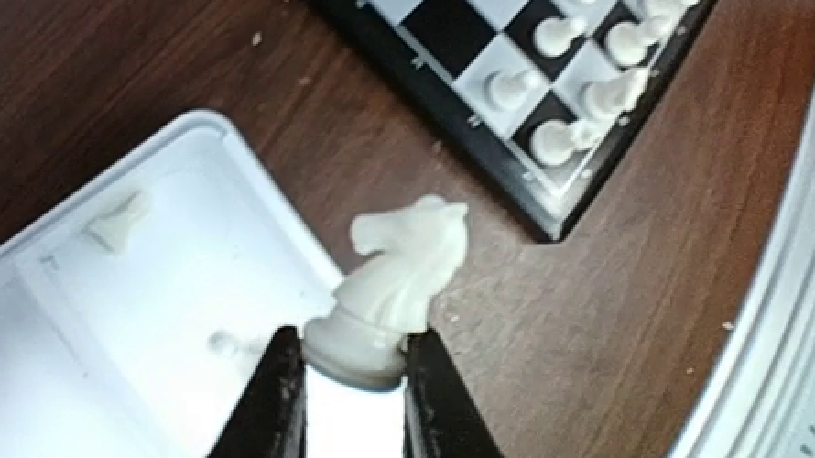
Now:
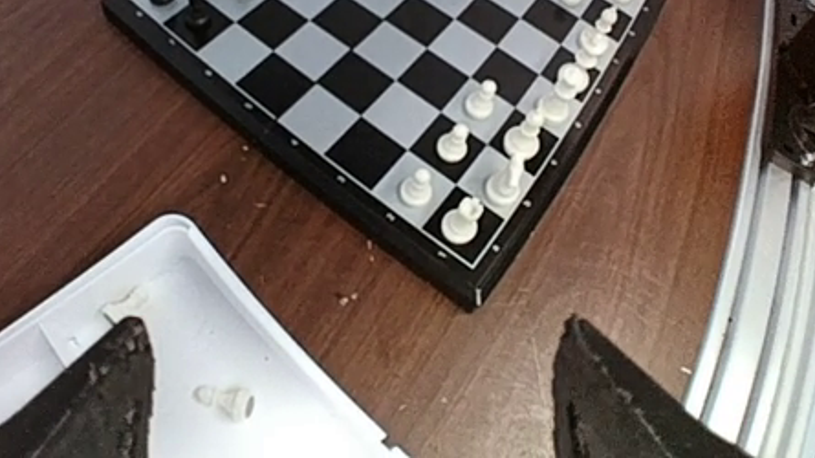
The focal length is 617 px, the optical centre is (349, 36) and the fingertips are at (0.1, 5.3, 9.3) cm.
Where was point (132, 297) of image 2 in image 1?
[130, 208]
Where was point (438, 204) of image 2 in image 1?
[530, 110]
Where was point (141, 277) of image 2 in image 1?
[144, 181]
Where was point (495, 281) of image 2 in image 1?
[579, 212]
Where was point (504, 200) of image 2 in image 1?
[603, 116]
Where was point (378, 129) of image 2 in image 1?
out of view
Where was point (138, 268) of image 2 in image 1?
[141, 173]
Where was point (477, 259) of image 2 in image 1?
[565, 185]
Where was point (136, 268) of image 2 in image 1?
[139, 174]
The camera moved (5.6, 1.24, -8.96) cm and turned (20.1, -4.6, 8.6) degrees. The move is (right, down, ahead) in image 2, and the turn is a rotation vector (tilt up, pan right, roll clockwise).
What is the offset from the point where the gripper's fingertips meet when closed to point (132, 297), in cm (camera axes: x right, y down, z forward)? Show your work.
In image 1: (130, 208)
Lens distortion: too large to triangulate
Estimated depth ~ 26.1 cm
Right of the camera ~ -10.2 cm
Down from the camera ~ 12.3 cm
Offset = (right, down, depth) - fingertips = (-10.2, 12.3, 26.1) - (0.1, 5.3, 9.3) = (-10.3, 7.0, 16.8) cm
Is that point where the fingertips would close? no
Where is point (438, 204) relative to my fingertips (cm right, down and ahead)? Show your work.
In image 1: (530, 110)
Lens distortion: small
Corrected for the turn = (530, 110) rotated by (-20.1, 4.6, -8.6) degrees = (636, 317)
Disparity in x = 636 - 438 = 198 px
Pixels from centre = 636 - 349 = 287 px
Depth = (focal length * move right - pixels from centre * move ahead) / disparity = (617 * 5.6 - 287 * (-8.96)) / 198 = (3455.2 - (-2571.52)) / 198 = 6026.72 / 198 = 30.4 cm
Right of the camera ~ 4.5 cm
Down from the camera ~ 8.6 cm
Offset = (right, down, depth) - fingertips = (4.5, 8.6, 30.4) - (0.1, 5.3, 9.3) = (4.4, 3.3, 21.1) cm
Is that point where the fingertips would close? no
